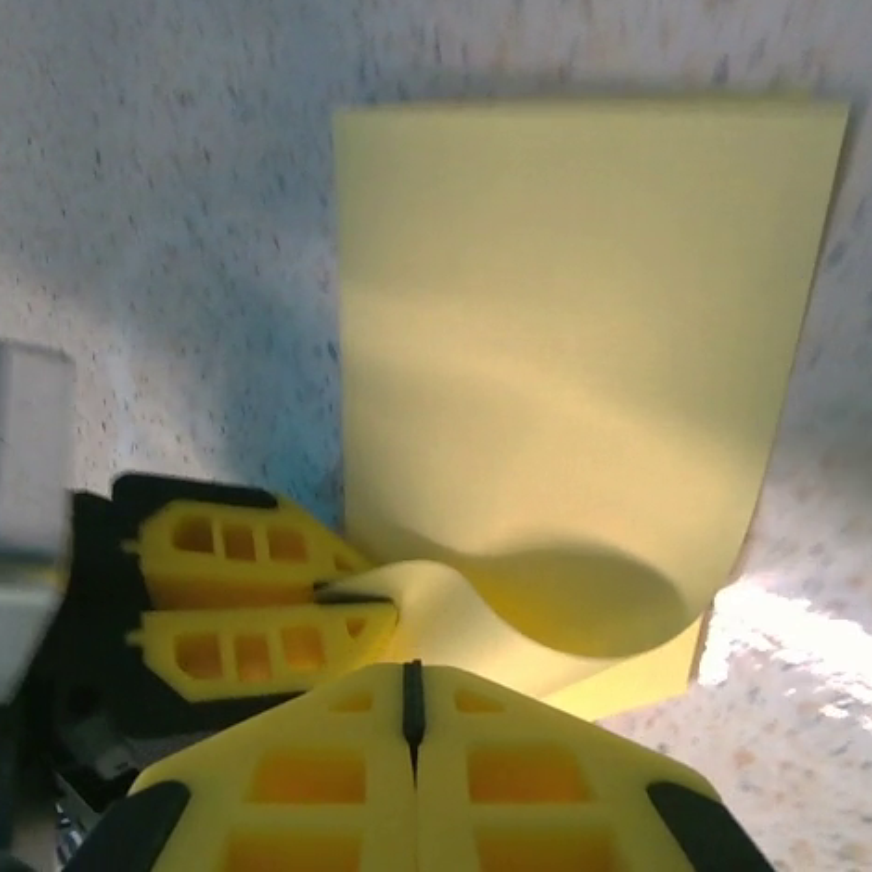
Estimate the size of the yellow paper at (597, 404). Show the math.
Real span ≈ 11.4 cm
Edge pixels: (590, 103), (606, 712)
Span in the image = √((606 − 590)² + (712 − 103)²) = 609 px
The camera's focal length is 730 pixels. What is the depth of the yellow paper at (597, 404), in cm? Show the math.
Depth = focal length × real span / span in the image = 730 × 11.4 / 609 = 13.7 cm
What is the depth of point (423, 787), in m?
0.061
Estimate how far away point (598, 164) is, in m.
0.124
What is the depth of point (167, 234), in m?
0.230
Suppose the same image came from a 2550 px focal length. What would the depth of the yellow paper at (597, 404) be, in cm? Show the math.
Depth = focal length × real span / span in the image = 2550 × 11.4 / 609 = 47.7 cm
